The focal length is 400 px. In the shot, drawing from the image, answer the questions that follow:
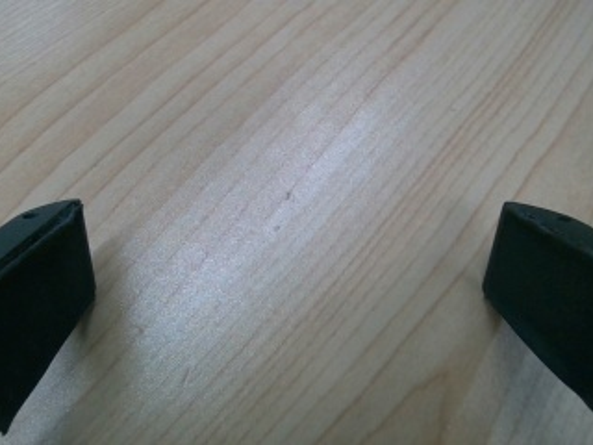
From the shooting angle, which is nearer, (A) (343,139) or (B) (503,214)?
(B) (503,214)

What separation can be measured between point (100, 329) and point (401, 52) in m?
0.117

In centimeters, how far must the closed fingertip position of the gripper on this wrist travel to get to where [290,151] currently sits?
2.2

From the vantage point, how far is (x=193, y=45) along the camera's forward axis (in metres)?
0.124

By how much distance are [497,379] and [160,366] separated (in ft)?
0.250

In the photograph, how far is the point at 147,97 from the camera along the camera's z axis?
0.377 ft

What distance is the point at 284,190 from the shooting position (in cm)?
10.8

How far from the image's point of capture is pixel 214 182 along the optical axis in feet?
0.350

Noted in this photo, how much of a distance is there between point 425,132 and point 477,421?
75 millimetres

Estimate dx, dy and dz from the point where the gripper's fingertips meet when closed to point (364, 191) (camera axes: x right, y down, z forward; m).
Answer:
(0.017, -0.010, -0.003)

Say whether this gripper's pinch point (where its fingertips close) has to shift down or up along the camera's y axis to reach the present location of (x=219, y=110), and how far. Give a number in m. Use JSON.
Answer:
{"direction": "up", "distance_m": 0.035}

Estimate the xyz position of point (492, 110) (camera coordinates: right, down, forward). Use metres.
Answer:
(0.057, -0.033, 0.123)

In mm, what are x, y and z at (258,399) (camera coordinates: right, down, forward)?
(-9, 39, 88)

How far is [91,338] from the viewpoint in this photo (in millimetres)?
89

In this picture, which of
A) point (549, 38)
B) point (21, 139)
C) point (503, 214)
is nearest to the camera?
point (503, 214)

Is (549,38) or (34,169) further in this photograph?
(549,38)

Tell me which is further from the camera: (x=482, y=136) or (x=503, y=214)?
(x=482, y=136)

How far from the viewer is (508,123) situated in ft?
0.400

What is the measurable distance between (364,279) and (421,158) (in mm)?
39

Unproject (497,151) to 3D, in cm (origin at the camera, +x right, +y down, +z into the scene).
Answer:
(5.6, -2.0, 11.8)

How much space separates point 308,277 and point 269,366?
23 millimetres

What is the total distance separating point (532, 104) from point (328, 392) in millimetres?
102

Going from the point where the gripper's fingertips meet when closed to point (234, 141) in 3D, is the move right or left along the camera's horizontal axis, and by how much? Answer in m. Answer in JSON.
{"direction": "left", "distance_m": 0.018}

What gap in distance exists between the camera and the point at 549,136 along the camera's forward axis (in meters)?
0.121

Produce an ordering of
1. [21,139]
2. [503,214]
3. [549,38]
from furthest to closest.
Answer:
1. [549,38]
2. [21,139]
3. [503,214]

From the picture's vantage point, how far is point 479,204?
11.1 centimetres

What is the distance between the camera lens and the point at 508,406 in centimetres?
9.2
